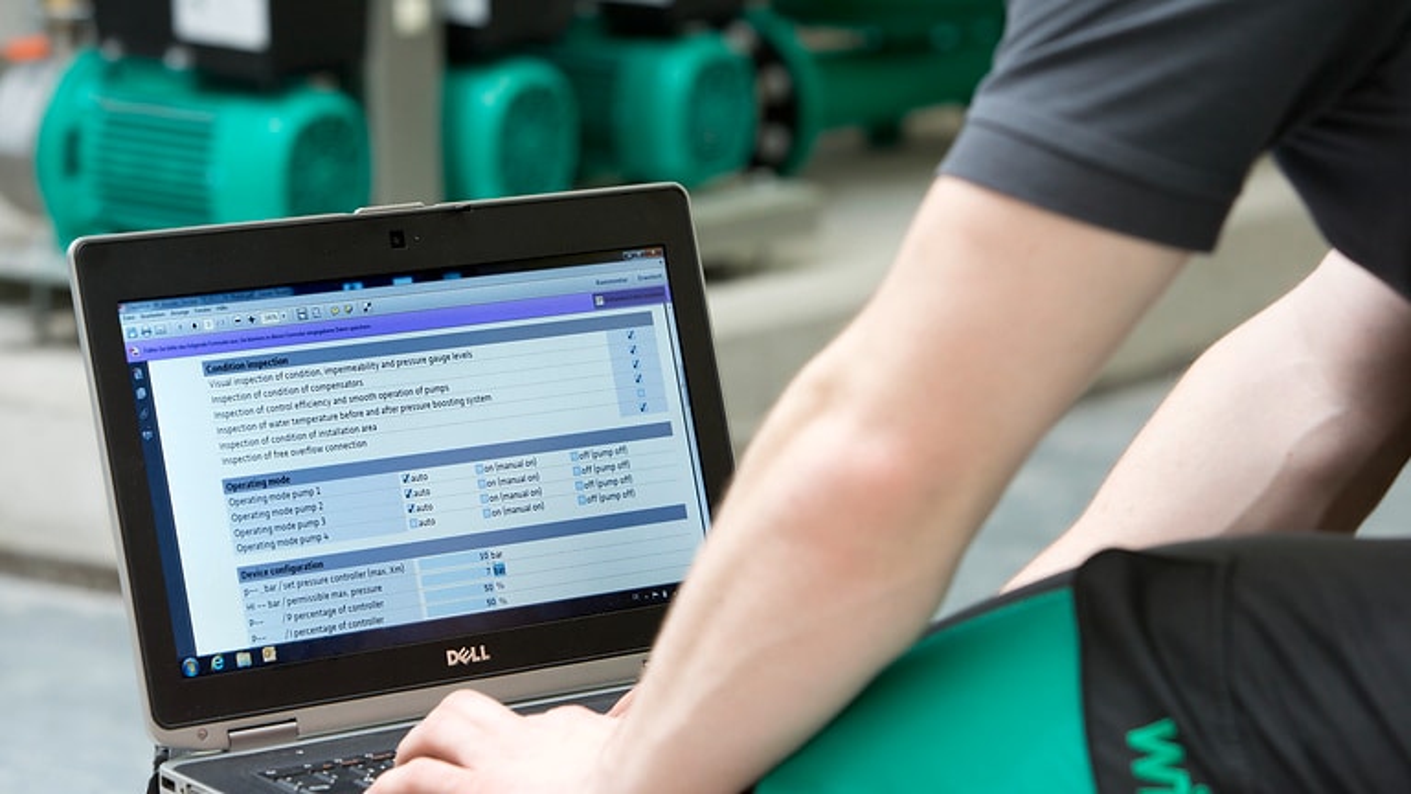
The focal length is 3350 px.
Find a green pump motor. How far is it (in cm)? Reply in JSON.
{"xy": [193, 151], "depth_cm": 312.5}
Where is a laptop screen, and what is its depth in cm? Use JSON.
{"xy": [416, 458], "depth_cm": 159.2}
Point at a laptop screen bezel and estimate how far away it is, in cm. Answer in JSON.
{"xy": [370, 258], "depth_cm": 161.0}
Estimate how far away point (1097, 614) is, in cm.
129.1
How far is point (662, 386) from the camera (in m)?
1.628
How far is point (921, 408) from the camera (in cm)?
123.4
